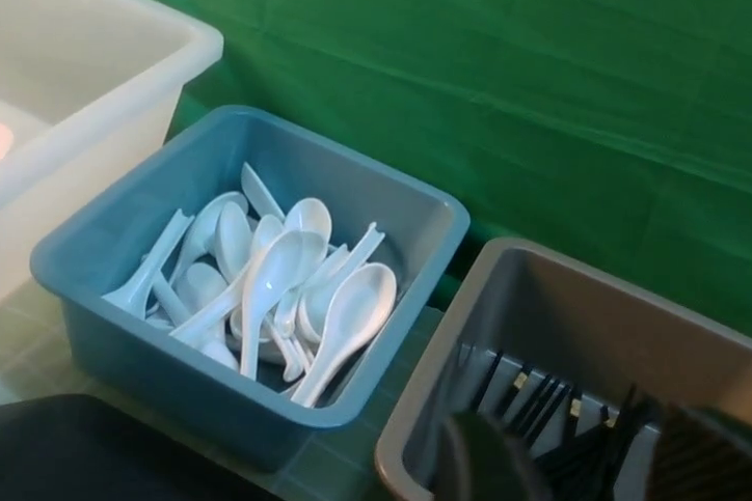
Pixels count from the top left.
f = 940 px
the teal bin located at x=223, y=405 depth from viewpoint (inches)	22.3
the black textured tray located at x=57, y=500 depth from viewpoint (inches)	22.0
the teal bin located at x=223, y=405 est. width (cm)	22.0
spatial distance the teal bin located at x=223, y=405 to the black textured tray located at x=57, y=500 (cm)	11.3
